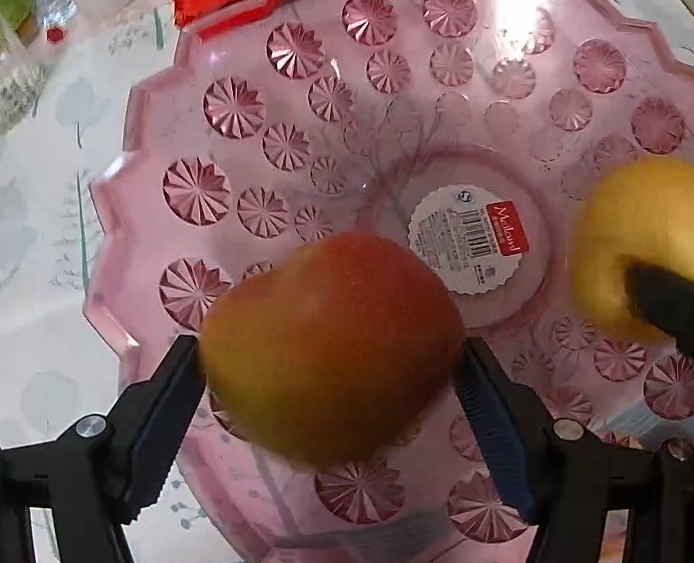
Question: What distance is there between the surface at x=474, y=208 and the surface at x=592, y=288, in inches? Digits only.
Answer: 3.0

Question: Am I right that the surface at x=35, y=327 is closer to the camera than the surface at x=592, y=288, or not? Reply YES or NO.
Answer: NO

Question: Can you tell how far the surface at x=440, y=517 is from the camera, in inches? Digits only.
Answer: 4.3

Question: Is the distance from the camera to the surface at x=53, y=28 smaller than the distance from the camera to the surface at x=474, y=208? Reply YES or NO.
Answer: NO

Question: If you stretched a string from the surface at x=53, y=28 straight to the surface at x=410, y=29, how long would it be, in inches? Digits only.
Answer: 12.8

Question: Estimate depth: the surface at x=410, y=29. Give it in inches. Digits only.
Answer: 7.4

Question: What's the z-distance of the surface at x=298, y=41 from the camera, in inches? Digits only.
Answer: 7.0

